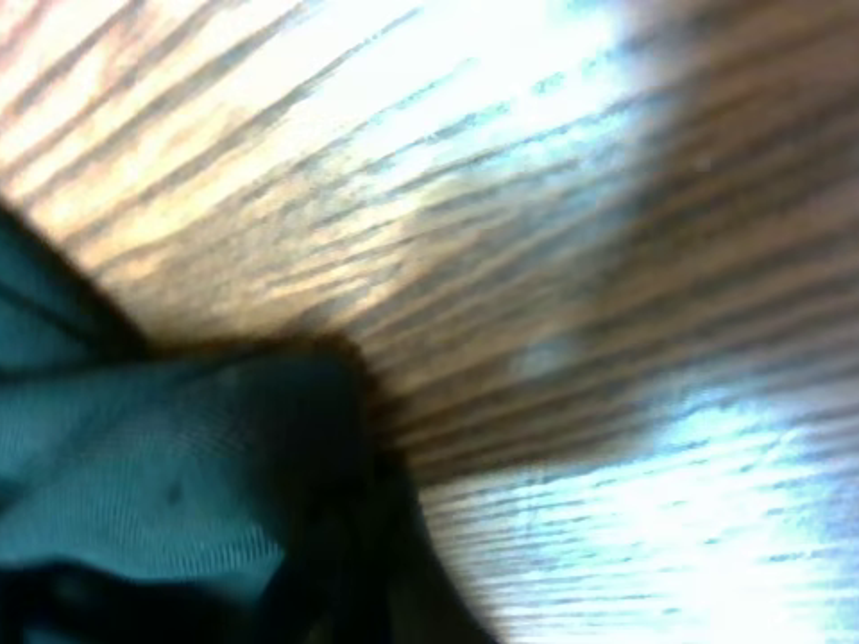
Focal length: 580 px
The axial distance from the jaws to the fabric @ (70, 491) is 18 mm.
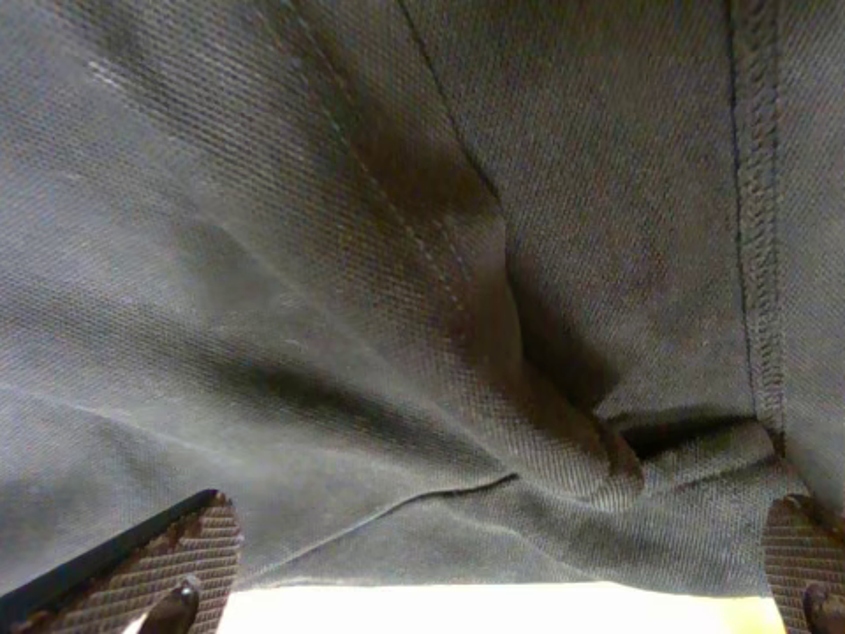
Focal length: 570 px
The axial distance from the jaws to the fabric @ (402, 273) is 10 mm.
